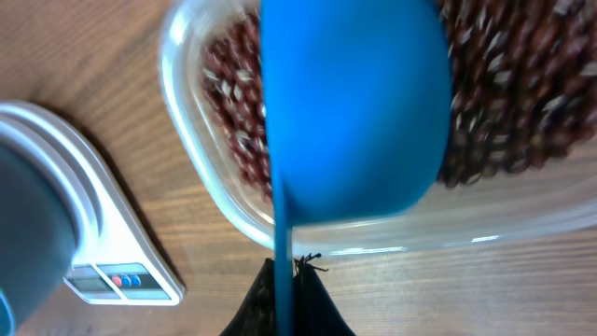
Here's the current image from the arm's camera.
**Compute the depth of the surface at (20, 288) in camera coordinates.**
Approx. 19.2 cm.

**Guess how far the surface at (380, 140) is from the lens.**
Approx. 8.4 cm.

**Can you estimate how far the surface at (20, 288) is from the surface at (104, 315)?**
Approx. 22.9 cm.

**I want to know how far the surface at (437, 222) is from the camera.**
Approx. 12.2 cm.

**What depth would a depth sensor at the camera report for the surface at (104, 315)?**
Approx. 38.1 cm.

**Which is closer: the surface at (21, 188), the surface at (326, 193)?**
The surface at (326, 193).

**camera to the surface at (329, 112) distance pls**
Approx. 8.3 cm.

